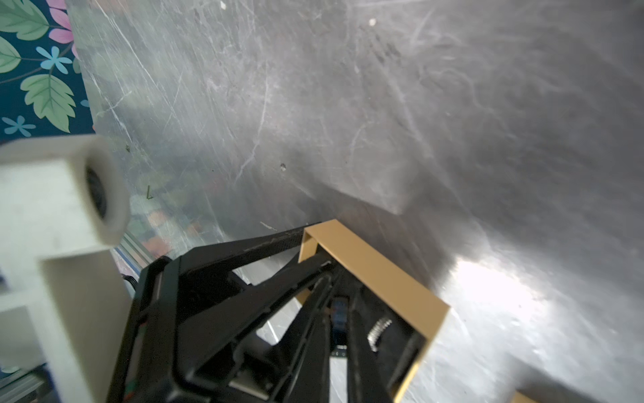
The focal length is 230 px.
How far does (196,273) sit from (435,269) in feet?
0.418

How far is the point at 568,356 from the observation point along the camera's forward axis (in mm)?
98

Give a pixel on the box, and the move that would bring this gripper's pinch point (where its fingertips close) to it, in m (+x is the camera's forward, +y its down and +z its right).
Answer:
(376, 275), offset (0.020, -0.013, 0.023)

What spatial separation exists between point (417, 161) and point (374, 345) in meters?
0.091

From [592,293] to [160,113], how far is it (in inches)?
12.73

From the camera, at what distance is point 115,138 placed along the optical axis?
30.1 cm

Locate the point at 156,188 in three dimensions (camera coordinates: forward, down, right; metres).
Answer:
(0.275, -0.010, -0.214)

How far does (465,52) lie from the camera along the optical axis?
0.090 meters

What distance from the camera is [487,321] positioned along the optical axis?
112mm

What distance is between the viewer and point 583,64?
0.244 ft

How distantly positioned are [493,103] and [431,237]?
6.1 cm

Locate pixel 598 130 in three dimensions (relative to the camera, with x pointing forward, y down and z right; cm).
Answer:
(7.7, -2.1, 9.1)

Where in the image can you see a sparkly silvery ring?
(378,333)

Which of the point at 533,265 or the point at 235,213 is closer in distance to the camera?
the point at 533,265

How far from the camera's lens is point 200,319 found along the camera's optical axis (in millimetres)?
94

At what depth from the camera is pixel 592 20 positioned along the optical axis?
7.1 centimetres

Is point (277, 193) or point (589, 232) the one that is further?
point (277, 193)

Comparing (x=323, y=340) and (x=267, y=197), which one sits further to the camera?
(x=267, y=197)

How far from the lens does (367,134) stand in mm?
119
